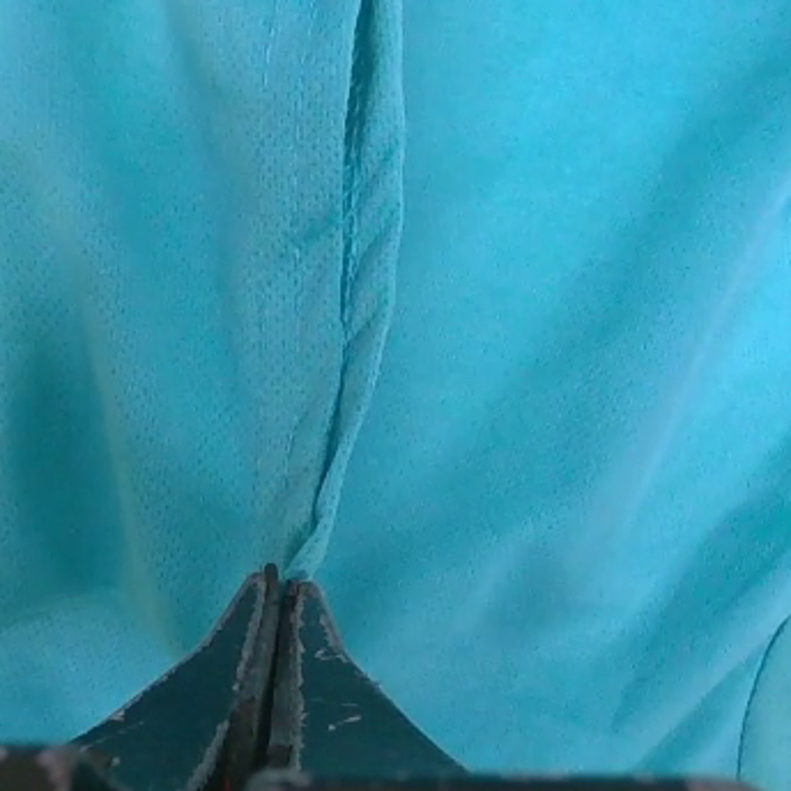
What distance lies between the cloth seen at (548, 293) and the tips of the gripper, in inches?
3.8
